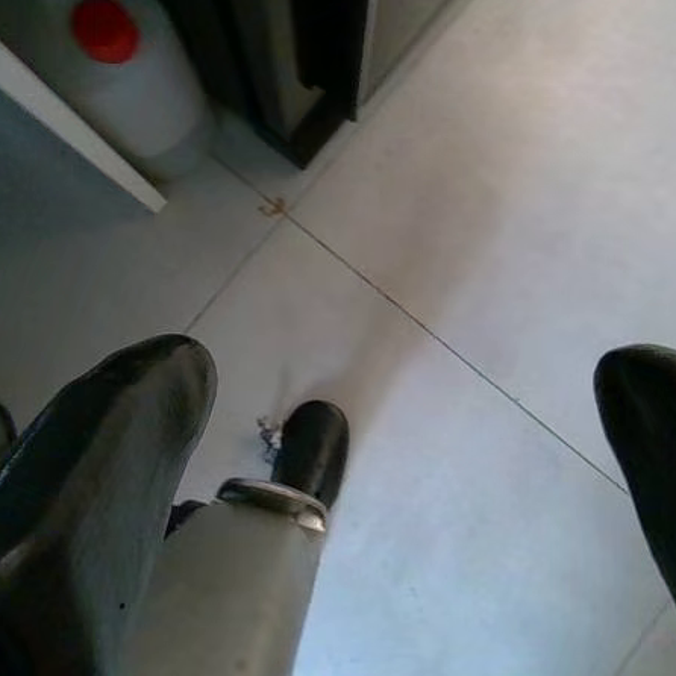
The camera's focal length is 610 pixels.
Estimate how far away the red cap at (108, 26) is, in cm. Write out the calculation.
Real size ≈ 4.2 cm
Opposite edges: (83, 49), (126, 11)
Size in the image = √((126 - 83)² + (49 - 11)²) = 57 px
Distance = focal length × real size / size in the image = 610 × 4.2 / 57 = 44.9 cm
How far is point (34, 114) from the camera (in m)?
0.379
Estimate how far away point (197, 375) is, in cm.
9.7
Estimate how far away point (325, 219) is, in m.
0.666
